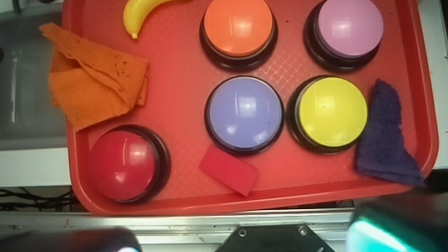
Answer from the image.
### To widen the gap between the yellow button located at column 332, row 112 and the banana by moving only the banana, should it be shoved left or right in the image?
Left

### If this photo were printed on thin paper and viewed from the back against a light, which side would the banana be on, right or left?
Right

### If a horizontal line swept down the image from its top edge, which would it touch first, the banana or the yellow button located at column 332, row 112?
The banana

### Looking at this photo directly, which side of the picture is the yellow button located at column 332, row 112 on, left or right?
Right

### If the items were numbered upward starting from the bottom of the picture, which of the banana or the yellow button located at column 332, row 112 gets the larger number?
The banana

